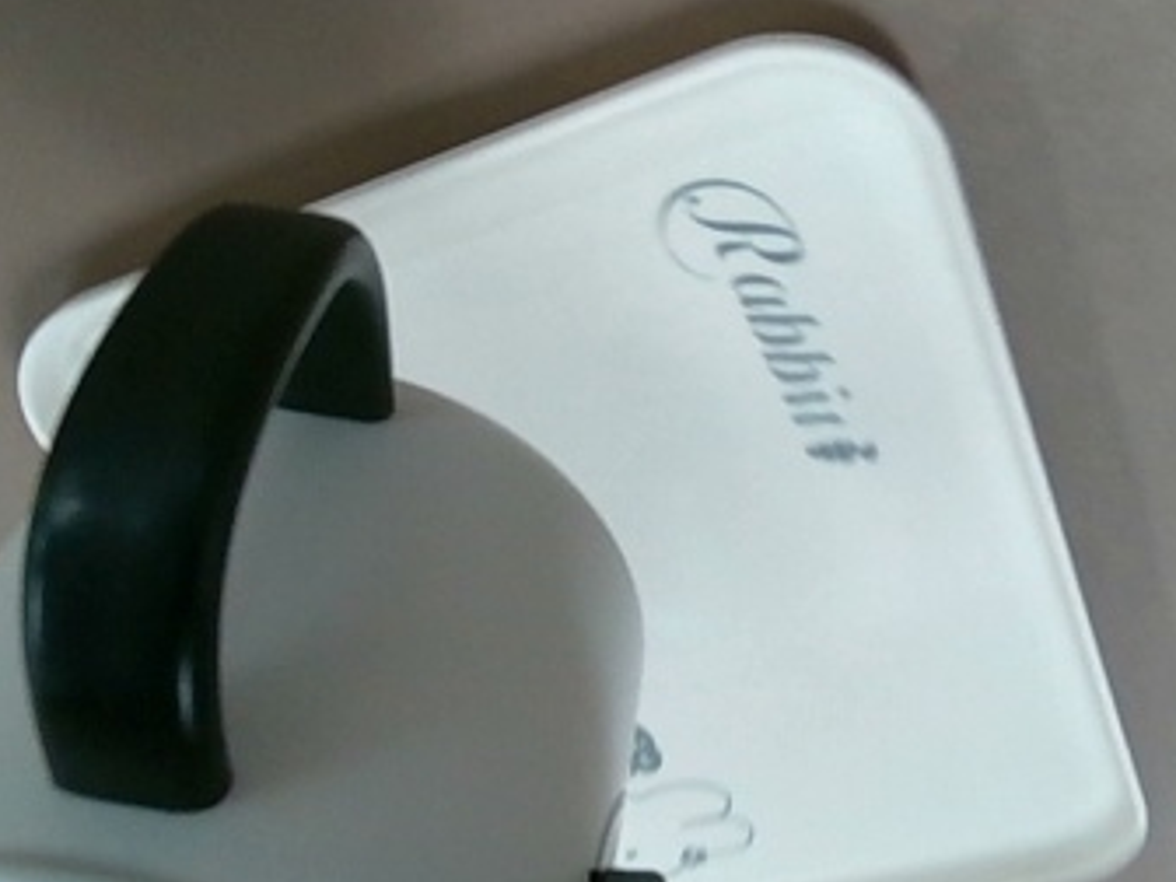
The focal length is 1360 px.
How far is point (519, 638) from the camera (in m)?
0.161
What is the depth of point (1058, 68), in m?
0.266
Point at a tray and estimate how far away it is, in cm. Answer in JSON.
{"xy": [922, 540], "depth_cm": 34.7}
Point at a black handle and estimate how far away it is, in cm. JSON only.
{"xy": [176, 509], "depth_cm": 11.3}
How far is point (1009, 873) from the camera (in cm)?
44.1
